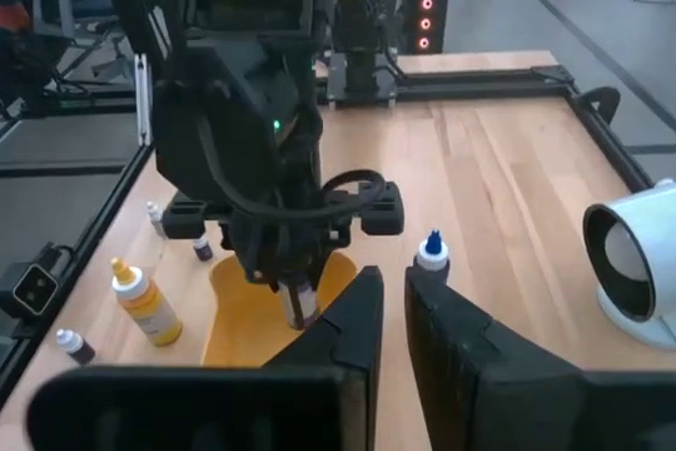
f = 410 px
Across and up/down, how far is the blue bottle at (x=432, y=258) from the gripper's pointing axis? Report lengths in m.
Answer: Go 0.062 m right and 0.103 m down.
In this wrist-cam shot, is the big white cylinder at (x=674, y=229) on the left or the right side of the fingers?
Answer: Hmm, right.
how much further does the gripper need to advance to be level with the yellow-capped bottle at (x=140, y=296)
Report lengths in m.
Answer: Around 0.226 m to go.
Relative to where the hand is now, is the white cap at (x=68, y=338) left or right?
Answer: Going by the photo, left.
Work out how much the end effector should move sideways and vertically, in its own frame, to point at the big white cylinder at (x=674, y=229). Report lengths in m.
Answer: Shift 0.239 m right and 0.059 m down.
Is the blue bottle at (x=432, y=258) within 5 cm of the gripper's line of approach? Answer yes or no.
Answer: No.
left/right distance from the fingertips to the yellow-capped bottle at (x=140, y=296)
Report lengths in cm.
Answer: Estimate: 20.3 cm left.
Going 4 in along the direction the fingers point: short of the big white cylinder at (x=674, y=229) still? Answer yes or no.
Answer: Yes.
